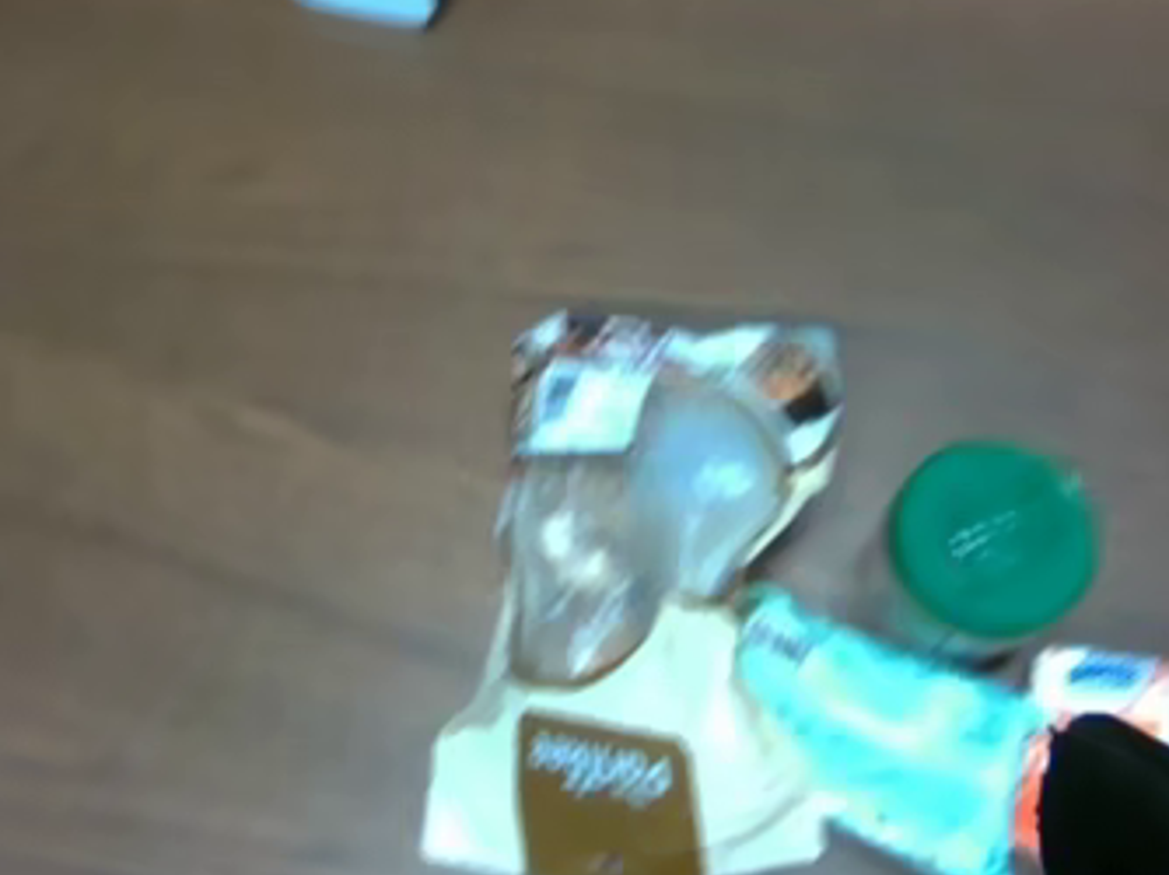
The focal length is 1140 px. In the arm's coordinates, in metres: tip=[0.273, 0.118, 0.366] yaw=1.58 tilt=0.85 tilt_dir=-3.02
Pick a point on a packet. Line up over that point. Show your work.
Packet: at (911, 729)
Where the gripper would land: (628, 831)
Offset right in the picture ≈ 0.103 m
Offset up in the picture ≈ 0.034 m
Picture right, in the arm's axes = (cos(yaw), sin(yaw)) = (cos(1.58), sin(1.58)) = (-0.009, 1.000)
Picture up, in the arm's axes = (-sin(yaw), cos(yaw)) = (-1.000, -0.009)
Move = offset right · picture right + offset up · picture up = 0.103 · (-0.009, 1.000) + 0.034 · (-1.000, -0.009) = (-0.035, 0.103) m
New position = tip + move = (0.273, 0.118) + (-0.035, 0.103) = (0.238, 0.221) m
Length of the move = √((-0.035)² + 0.103²) = 0.109 m
Already lined up (within 0.02 m)? 0.109 ≥ 0.02, so no
